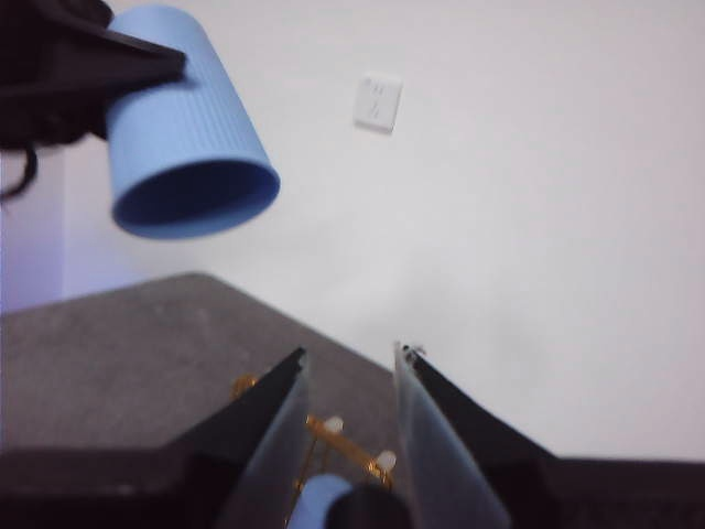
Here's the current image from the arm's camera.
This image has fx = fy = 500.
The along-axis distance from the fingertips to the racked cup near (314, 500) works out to 257mm.
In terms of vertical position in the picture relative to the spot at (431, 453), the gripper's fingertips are further up.
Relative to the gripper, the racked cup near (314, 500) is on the left.
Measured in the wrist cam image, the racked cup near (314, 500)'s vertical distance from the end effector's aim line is 323mm down.
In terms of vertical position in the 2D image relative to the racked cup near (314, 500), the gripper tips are further up.
